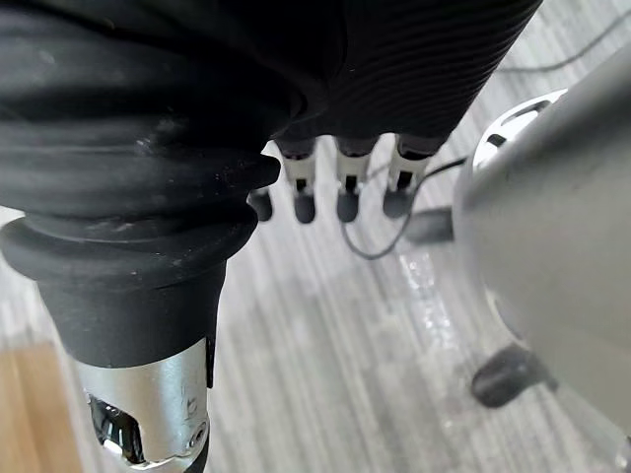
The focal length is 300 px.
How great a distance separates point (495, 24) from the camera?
62 mm

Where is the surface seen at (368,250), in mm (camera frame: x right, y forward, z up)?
(121, 592, -5)

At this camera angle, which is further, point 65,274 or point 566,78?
point 566,78

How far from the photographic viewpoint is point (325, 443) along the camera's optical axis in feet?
1.952

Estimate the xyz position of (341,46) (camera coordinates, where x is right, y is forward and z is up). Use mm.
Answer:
(7, 63, 42)

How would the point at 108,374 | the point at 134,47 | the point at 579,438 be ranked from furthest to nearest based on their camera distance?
the point at 579,438 > the point at 108,374 > the point at 134,47

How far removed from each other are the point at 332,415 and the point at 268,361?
16.6 centimetres

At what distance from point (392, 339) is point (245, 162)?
57.2 cm

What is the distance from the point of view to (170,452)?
0.075 m

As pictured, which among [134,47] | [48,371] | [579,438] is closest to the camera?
[134,47]

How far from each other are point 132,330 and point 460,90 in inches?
4.05

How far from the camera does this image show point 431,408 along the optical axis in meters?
0.555

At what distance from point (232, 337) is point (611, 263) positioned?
62.5 cm

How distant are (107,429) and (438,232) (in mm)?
576

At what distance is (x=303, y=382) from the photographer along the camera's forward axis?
609 millimetres

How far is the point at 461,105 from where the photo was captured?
0.094 m

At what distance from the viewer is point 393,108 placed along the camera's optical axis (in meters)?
0.091

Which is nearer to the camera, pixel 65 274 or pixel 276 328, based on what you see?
pixel 65 274

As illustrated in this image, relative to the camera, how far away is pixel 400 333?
0.572 m

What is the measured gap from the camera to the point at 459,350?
21.75 inches

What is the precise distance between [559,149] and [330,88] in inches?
6.28

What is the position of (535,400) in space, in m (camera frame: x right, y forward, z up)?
(0.400, 0.519, -0.267)

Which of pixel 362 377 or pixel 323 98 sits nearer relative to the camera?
pixel 323 98
